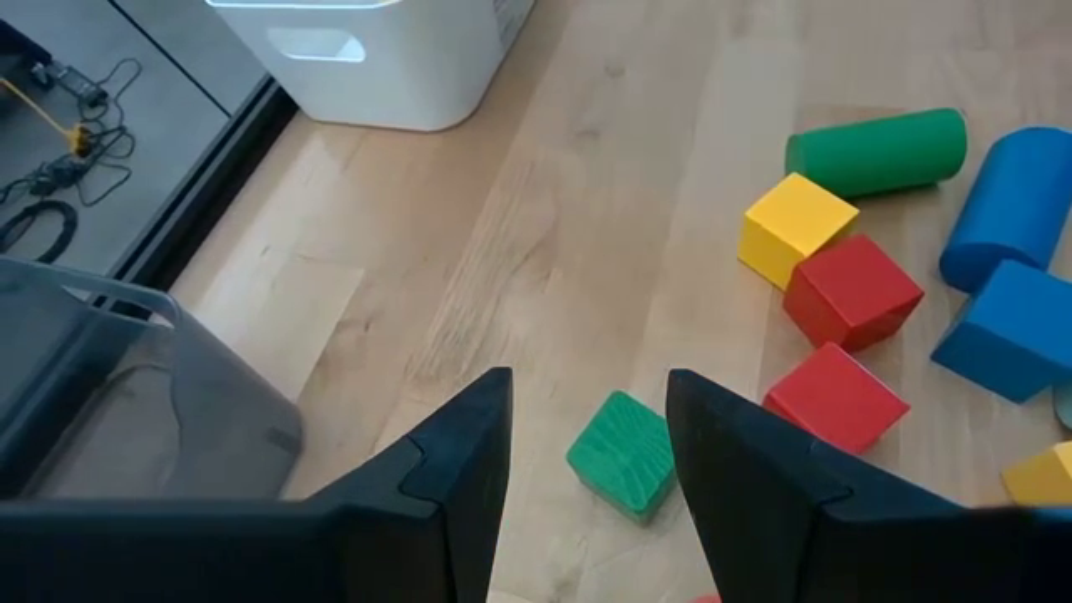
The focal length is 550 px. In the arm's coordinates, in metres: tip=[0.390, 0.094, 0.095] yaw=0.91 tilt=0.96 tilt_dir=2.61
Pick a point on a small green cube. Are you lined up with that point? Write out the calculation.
Small green cube: at (620, 458)
Going straight down, the gripper lands at: (615, 495)
Offset right in the picture ≈ 0.003 m
Offset up in the picture ≈ 0.011 m
Picture right, in the arm's axes = (cos(yaw), sin(yaw)) = (cos(0.91), sin(0.91)) = (0.614, 0.790)
Picture up, in the arm's axes = (-sin(yaw), cos(yaw)) = (-0.790, 0.614)
Move = offset right · picture right + offset up · picture up = 0.003 · (0.614, 0.790) + 0.011 · (-0.790, 0.614) = (-0.007, 0.009) m
New position = tip + move = (0.390, 0.094) + (-0.007, 0.009) = (0.383, 0.103) m
Distance to move = √((-0.007)² + 0.009²) = 0.011 m
Lined up (within 0.02 m)? 0.011 < 0.02, so yes
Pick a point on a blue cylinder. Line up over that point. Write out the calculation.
Blue cylinder: at (1010, 223)
Going straight down, the gripper lands at: (615, 495)
Offset right in the picture ≈ 0.144 m
Offset up in the picture ≈ 0.082 m
Picture right, in the arm's axes = (cos(yaw), sin(yaw)) = (cos(0.91), sin(0.91)) = (0.614, 0.790)
Picture up, in the arm's axes = (-sin(yaw), cos(yaw)) = (-0.790, 0.614)
Move = offset right · picture right + offset up · picture up = 0.144 · (0.614, 0.790) + 0.082 · (-0.790, 0.614) = (0.024, 0.164) m
New position = tip + move = (0.390, 0.094) + (0.024, 0.164) = (0.414, 0.258) m
Distance to move = √(0.024² + 0.164²) = 0.166 m
Already lined up (within 0.02 m)? 0.166 ≥ 0.02, so no
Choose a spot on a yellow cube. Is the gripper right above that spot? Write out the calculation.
Yellow cube: at (798, 216)
Going straight down, the gripper lands at: (615, 495)
Offset right in the picture ≈ 0.078 m
Offset up in the picture ≈ 0.096 m
Picture right, in the arm's axes = (cos(yaw), sin(yaw)) = (cos(0.91), sin(0.91)) = (0.614, 0.790)
Picture up, in the arm's axes = (-sin(yaw), cos(yaw)) = (-0.790, 0.614)
Move = offset right · picture right + offset up · picture up = 0.078 · (0.614, 0.790) + 0.096 · (-0.790, 0.614) = (-0.028, 0.121) m
New position = tip + move = (0.390, 0.094) + (-0.028, 0.121) = (0.362, 0.215) m
Distance to move = √((-0.028)² + 0.121²) = 0.124 m
Lined up (within 0.02 m)? 0.124 ≥ 0.02, so no
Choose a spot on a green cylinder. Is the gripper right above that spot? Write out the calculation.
Green cylinder: at (880, 156)
Going straight down, the gripper lands at: (615, 495)
Offset right in the picture ≈ 0.117 m
Offset up in the picture ≈ 0.125 m
Picture right, in the arm's axes = (cos(yaw), sin(yaw)) = (cos(0.91), sin(0.91)) = (0.614, 0.790)
Picture up, in the arm's axes = (-sin(yaw), cos(yaw)) = (-0.790, 0.614)
Move = offset right · picture right + offset up · picture up = 0.117 · (0.614, 0.790) + 0.125 · (-0.790, 0.614) = (-0.027, 0.169) m
New position = tip + move = (0.390, 0.094) + (-0.027, 0.169) = (0.363, 0.263) m
Distance to move = √((-0.027)² + 0.169²) = 0.171 m
Lined up (within 0.02 m)? 0.171 ≥ 0.02, so no
